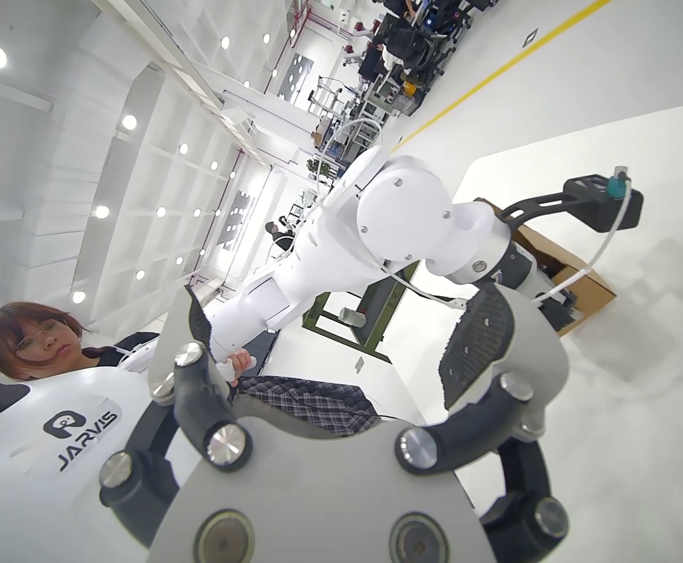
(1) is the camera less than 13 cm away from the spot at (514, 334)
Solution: yep
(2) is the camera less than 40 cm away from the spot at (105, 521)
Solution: yep
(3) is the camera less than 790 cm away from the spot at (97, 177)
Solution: yep
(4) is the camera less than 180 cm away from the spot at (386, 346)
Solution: yep
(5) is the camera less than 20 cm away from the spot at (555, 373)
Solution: yep
